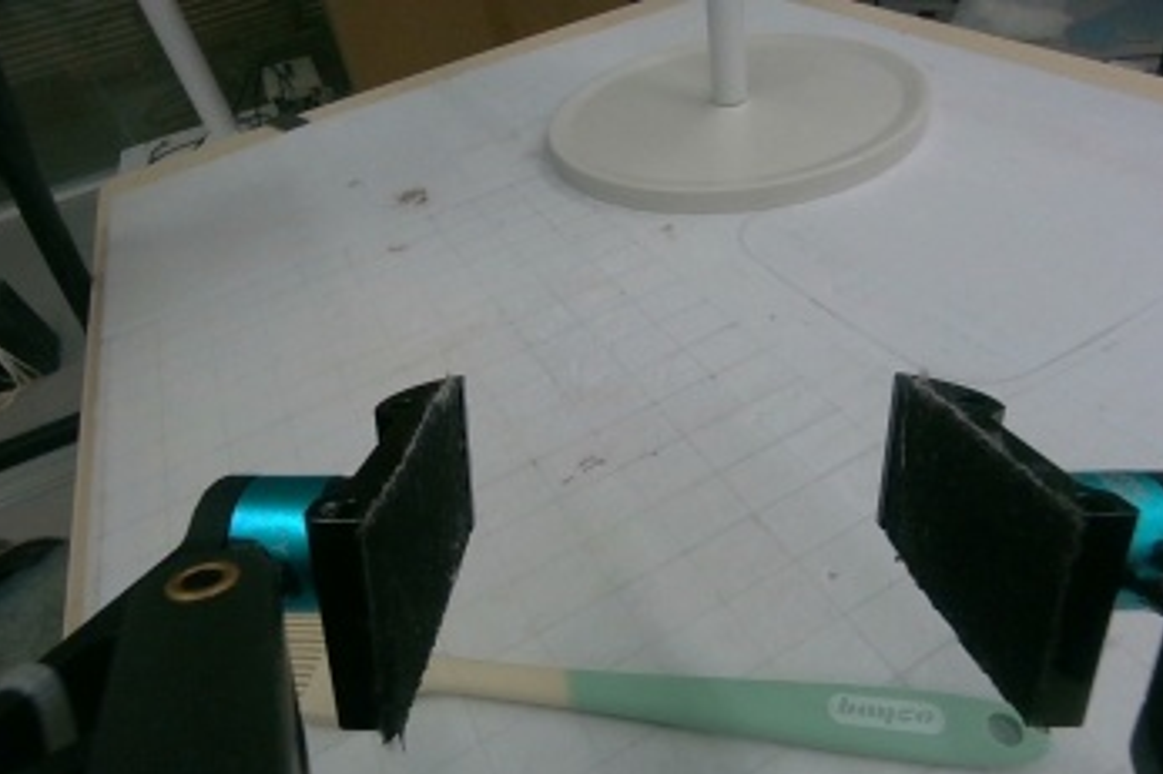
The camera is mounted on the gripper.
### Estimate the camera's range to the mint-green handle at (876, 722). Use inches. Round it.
Around 6 in

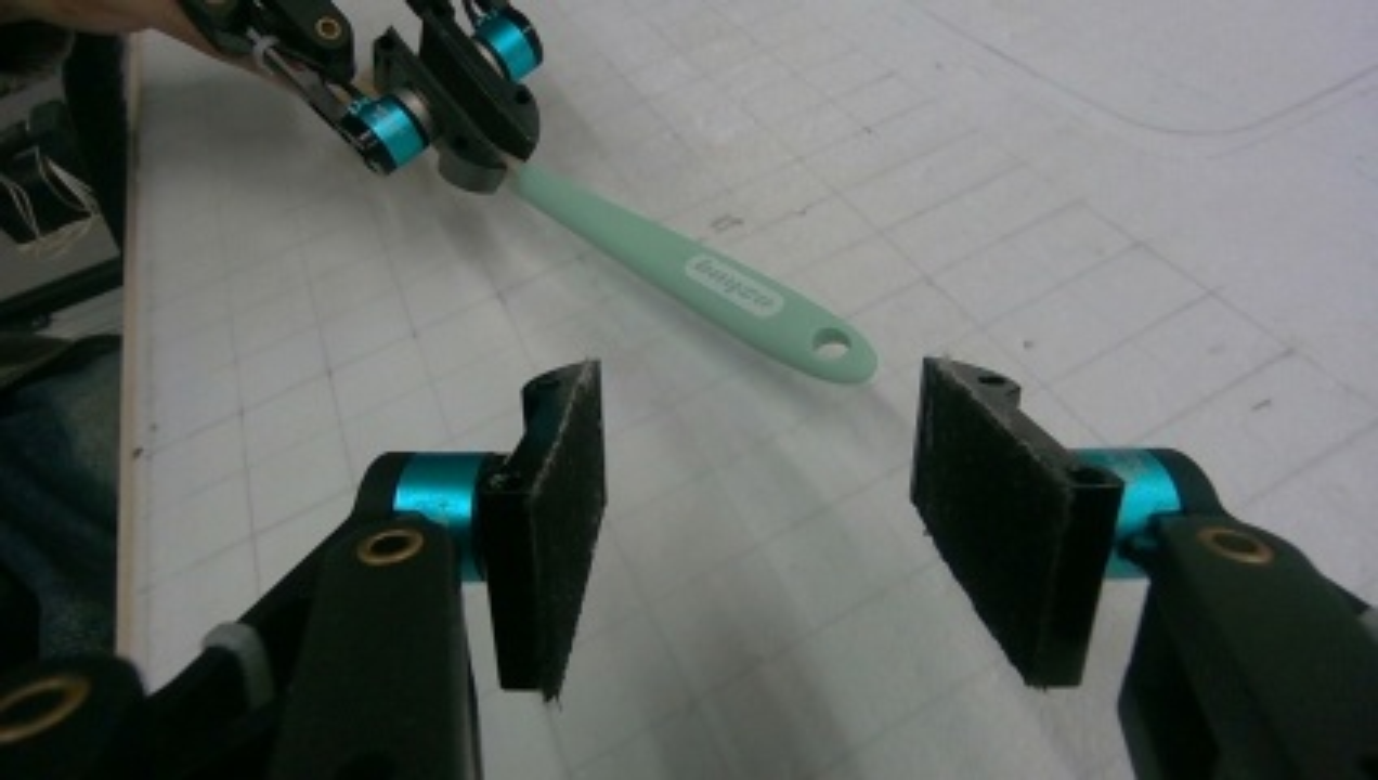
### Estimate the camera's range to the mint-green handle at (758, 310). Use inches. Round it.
Around 6 in

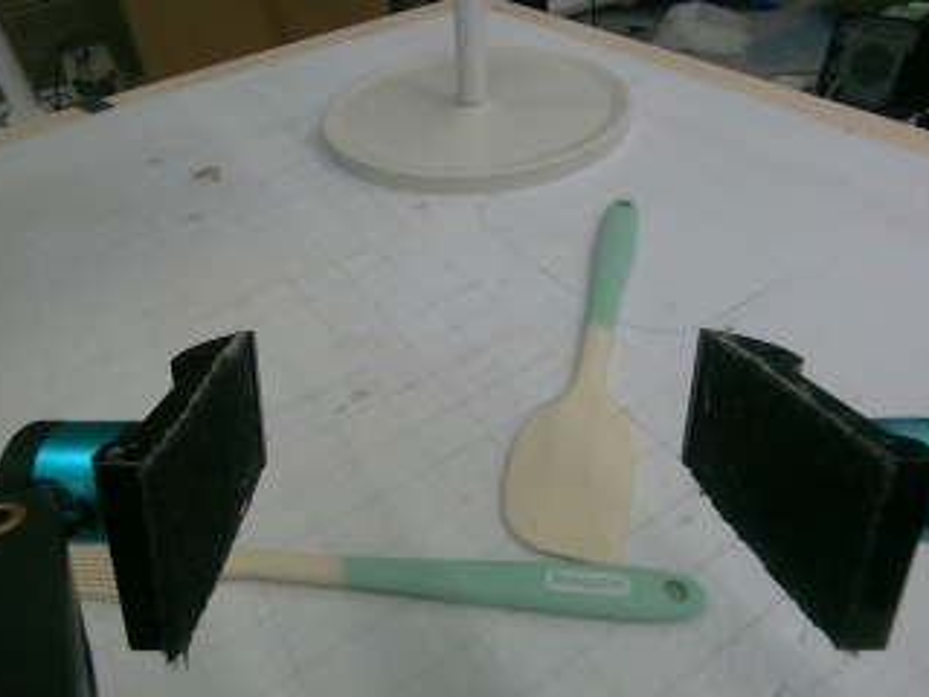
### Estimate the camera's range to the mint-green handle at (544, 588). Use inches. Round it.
Around 7 in

